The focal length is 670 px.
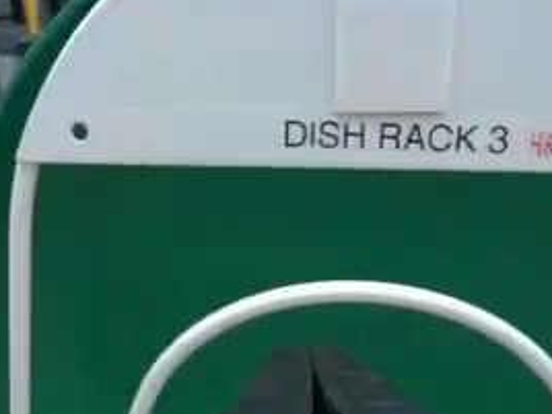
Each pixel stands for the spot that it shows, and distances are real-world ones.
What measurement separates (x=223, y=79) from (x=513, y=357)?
0.11 meters

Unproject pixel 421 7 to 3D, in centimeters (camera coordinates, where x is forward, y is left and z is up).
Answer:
(15.2, -3.2, 4.4)

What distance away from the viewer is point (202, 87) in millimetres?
160

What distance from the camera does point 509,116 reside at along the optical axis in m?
0.16

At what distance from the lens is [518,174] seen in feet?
0.54

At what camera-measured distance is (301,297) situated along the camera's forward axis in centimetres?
17.0

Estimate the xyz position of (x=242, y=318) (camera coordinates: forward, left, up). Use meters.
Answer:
(0.173, 0.009, -0.029)

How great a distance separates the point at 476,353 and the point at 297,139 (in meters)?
0.08

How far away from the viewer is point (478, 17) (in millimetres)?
154

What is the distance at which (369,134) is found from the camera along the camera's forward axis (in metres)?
0.16

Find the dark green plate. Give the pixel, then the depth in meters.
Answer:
(406, 256), 0.171 meters

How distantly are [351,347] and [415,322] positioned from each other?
0.060 ft

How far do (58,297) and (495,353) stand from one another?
4.66 inches

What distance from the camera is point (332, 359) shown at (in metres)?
0.10

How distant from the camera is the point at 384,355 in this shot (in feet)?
0.59
